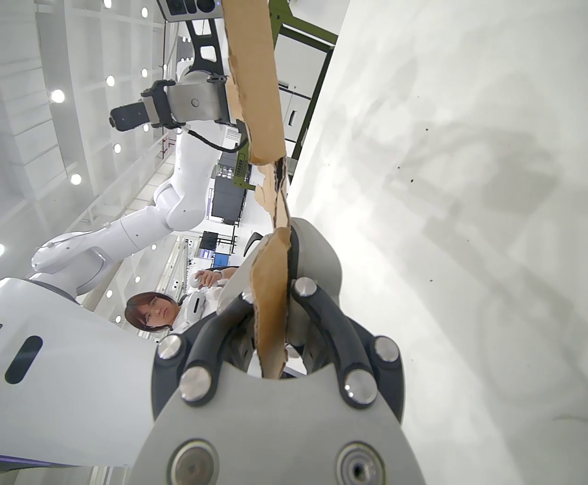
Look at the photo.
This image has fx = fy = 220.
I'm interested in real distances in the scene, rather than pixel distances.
**How far is the spot at (517, 315) to the spot at (331, 50)?**
It's about 111.6cm.

**Tell me the distance between the spot at (462, 454) and the spot at (269, 90).**
roughly 24.6cm

**What's the distance to the spot at (331, 50) from the camera position?**
Its depth is about 88.1cm.

**Estimate depth: the spot at (305, 45).**
Roughly 88.3cm from the viewpoint.

**Tell me if the spot at (435, 115) is nearer to the camera than 10cm. Return a boolean.**
False

**The spot at (517, 315) is how far from the camera?**
Somewhere near 12.0cm.

**Does the camera see the spot at (269, 90) at a greater distance than the spot at (462, 454)? Return a boolean.**
False

